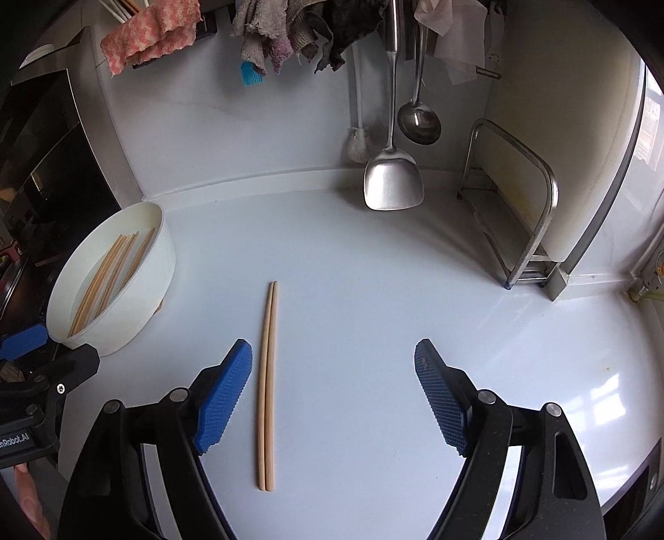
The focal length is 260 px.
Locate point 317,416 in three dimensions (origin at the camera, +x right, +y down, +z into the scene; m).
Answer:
(-0.014, 0.122, 0.213)

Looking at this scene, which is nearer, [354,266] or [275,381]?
[275,381]

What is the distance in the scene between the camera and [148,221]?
1.219ft

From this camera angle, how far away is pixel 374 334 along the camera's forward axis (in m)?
0.262

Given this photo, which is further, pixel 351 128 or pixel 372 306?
pixel 351 128

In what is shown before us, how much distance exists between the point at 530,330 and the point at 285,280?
0.317 m

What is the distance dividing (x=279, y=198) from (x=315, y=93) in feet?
0.648

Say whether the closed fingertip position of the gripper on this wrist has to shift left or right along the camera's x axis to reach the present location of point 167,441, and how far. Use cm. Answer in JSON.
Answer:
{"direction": "left", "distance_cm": 4.6}

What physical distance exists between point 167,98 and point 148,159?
0.141m

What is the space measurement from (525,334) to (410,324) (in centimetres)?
15.2

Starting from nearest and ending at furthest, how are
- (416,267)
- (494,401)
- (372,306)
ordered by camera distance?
(494,401), (372,306), (416,267)

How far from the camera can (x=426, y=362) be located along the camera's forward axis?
9.7 centimetres

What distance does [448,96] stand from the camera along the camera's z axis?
0.294 m

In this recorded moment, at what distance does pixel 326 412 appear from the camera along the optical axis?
21.5cm

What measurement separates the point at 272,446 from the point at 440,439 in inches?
6.06

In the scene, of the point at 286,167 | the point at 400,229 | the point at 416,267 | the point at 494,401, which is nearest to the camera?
the point at 494,401

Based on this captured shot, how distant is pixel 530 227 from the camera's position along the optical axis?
253mm

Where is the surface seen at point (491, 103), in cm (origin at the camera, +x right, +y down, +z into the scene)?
(25.5, -28.8, 27.4)

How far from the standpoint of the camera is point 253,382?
0.236m

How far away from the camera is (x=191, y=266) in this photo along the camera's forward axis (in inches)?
13.57

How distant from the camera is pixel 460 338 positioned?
249 mm

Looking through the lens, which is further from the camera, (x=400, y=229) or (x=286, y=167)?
(x=286, y=167)

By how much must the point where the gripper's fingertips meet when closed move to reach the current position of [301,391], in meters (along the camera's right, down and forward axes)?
(-0.032, 0.068, 0.099)

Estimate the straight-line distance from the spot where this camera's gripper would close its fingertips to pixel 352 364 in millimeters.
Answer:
124

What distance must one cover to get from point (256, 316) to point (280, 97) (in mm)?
331

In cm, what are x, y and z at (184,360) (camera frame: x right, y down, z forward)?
(-17.2, 9.0, 25.1)

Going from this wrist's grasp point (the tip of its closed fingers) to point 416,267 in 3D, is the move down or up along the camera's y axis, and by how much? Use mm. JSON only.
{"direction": "up", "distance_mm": 56}
